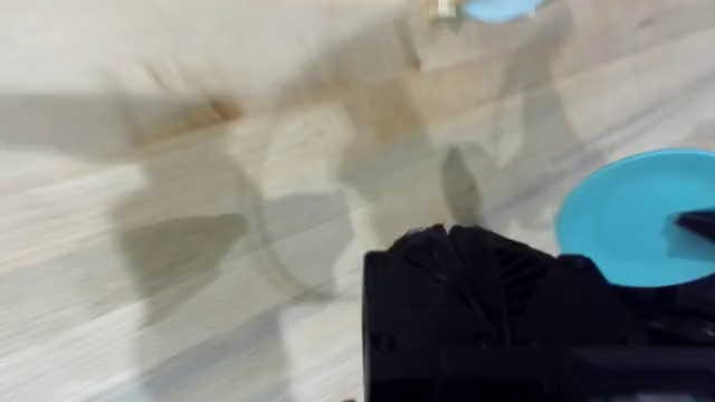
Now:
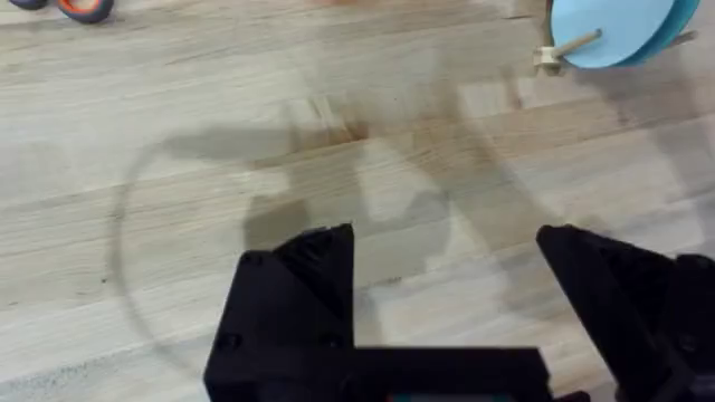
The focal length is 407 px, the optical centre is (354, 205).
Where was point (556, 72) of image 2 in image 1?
[453, 24]
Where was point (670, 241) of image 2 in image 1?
[557, 200]
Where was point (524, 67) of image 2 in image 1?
[419, 18]
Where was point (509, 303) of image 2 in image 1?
hidden
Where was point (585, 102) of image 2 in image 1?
[481, 61]
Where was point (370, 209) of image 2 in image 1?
[256, 213]
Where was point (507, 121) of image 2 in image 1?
[407, 86]
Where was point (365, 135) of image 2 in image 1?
[238, 111]
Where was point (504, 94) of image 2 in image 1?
[400, 52]
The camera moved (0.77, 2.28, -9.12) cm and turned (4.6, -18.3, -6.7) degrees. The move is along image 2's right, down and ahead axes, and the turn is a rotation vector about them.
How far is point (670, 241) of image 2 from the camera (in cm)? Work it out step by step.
Same point in image 1: (557, 200)
Lens distortion: small
Corrected for the turn = (557, 200) rotated by (-4.6, 18.3, 6.7) degrees = (757, 275)
Shift in x = 757 − 670 = 87 px
Pixels from centre = 757 − 354 = 403 px
Depth = (focal length × move right − pixels from centre × move ahead) / shift = (407 × 0.77 − 403 × (-9.12)) / 87 = (313.39 − (-3675.36)) / 87 = 3988.75 / 87 = 45.8 cm
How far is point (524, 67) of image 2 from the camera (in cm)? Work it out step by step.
Same point in image 1: (419, 18)
Lens distortion: small
Corrected for the turn = (419, 18) rotated by (-4.6, 18.3, 6.7) degrees = (582, 54)
Shift in x = 582 − 524 = 58 px
Pixels from centre = 582 − 354 = 228 px
Depth = (focal length × move right − pixels from centre × move ahead) / shift = (407 × 0.77 − 228 × (-9.12)) / 58 = (313.39 − (-2079.36)) / 58 = 2392.75 / 58 = 41.3 cm
